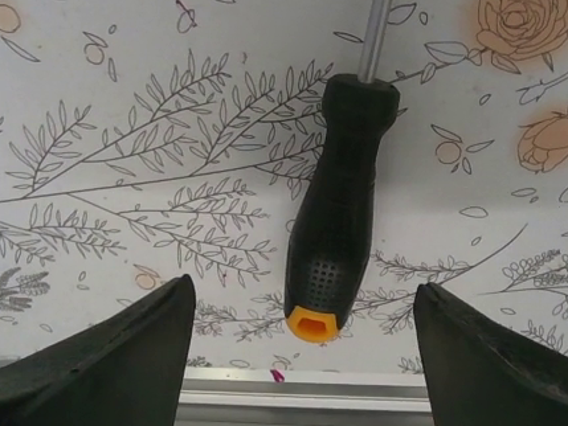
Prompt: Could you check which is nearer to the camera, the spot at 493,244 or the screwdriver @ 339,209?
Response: The screwdriver @ 339,209

